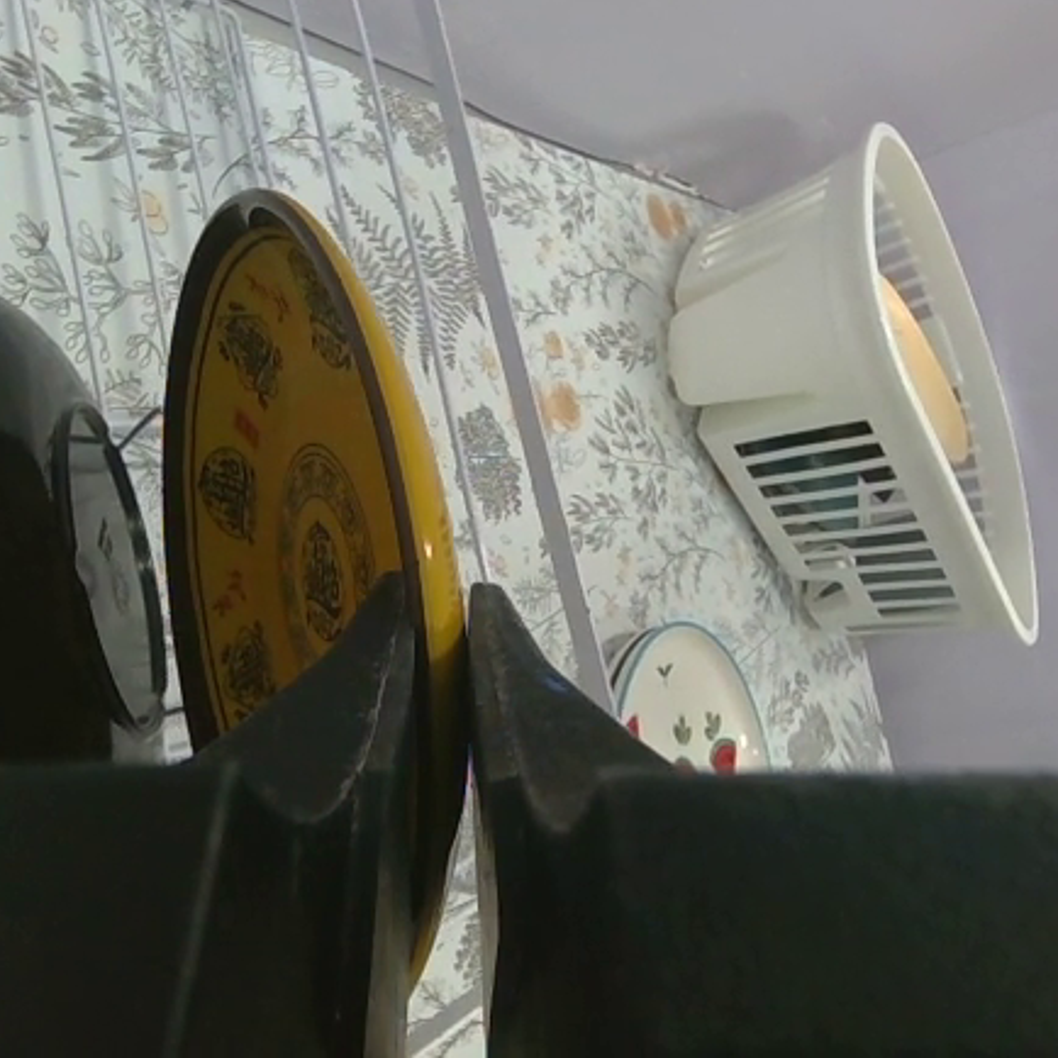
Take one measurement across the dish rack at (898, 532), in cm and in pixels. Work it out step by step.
True size ≈ 35.1 cm
Edge pixels: (768, 201), (937, 624)
Size in pixels = sqrt((937 - 768)^2 + (624 - 201)^2) = 456 px
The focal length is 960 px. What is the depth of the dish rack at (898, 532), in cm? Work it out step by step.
Depth = focal length * true size / size in pixels = 960 * 35.1 / 456 = 73.9 cm
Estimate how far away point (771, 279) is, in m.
0.639
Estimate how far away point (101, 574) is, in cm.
22.6
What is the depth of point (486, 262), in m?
0.354
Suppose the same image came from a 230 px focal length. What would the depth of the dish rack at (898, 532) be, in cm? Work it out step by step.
Depth = focal length * true size / size in pixels = 230 * 35.1 / 456 = 17.7 cm
